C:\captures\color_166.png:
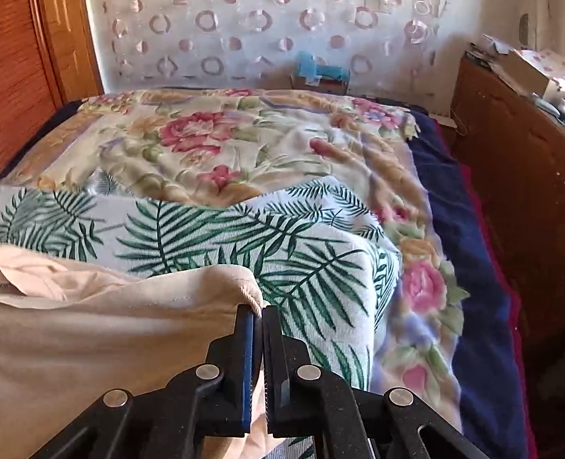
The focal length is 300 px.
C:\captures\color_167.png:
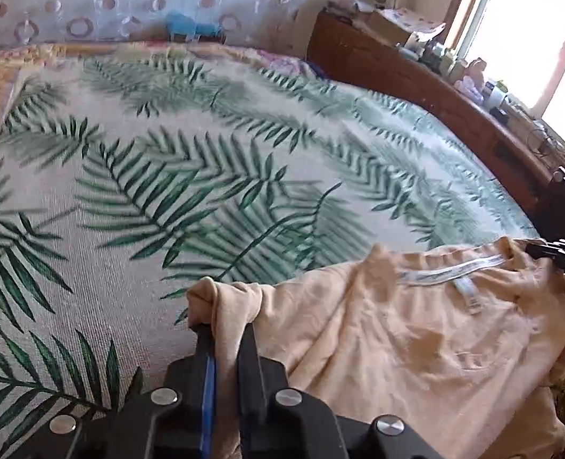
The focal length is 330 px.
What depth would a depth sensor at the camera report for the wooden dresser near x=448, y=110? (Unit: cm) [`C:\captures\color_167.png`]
136.8 centimeters
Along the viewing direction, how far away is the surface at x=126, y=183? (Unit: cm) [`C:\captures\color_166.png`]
73.5 centimeters
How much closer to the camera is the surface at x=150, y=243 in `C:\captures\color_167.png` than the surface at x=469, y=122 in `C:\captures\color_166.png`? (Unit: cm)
119.1 centimeters
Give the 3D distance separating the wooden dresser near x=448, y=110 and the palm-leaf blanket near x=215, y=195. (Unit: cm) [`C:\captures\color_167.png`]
154.3 centimeters
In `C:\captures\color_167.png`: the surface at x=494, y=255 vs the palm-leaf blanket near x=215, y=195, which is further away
The surface at x=494, y=255
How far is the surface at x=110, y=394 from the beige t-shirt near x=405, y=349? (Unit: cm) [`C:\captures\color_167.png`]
14.6 centimeters
